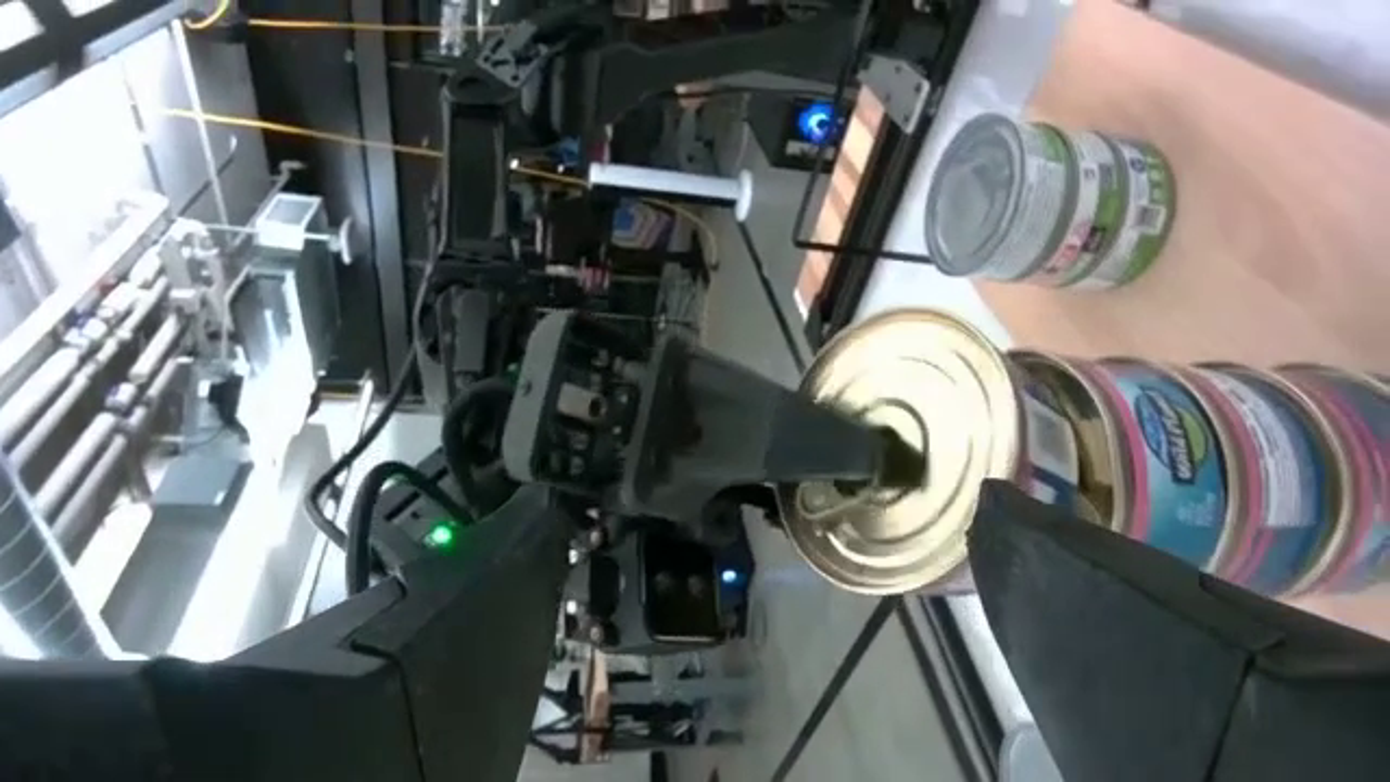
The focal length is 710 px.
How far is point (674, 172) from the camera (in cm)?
465.7
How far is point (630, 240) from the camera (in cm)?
543.9
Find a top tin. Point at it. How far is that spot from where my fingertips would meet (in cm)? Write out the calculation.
Where the fingertips would meet: pixel (767, 522), depth ≈ 11.0 cm
Top tin: pixel (908, 370), depth ≈ 21.9 cm
Forward = object depth − fingertip depth = 21.9 − 11.0 = 10.9 cm
Right of the fingertips ≈ 5.4 cm
Down from the fingertips ≈ -2.8 cm
Straight-line distance = √(forward² + right² + down²) = √(10.9² + 5.4² + (-2.8)²) = 12.5 cm
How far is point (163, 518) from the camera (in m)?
4.01
